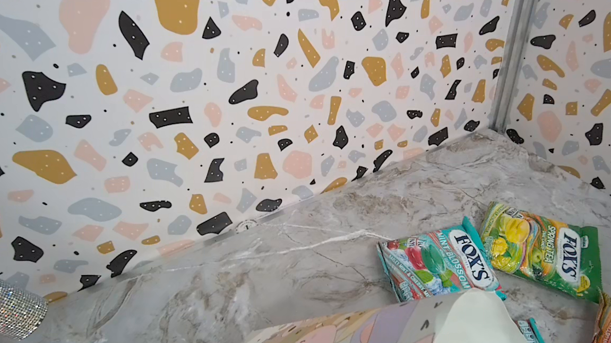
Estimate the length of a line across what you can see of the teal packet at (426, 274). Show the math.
Real size: about 14.2 cm
Opposite edges: (393, 284), (487, 257)
Size in the image = sqrt((487 - 393)^2 + (284 - 257)^2) = 98 px
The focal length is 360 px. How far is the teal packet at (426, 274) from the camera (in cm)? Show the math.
Depth = focal length * real size / size in the image = 360 * 14.2 / 98 = 52.2 cm
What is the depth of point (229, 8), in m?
0.466
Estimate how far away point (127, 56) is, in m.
0.437
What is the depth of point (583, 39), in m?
0.644
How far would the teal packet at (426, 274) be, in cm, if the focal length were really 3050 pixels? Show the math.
Depth = focal length * real size / size in the image = 3050 * 14.2 / 98 = 441.9 cm
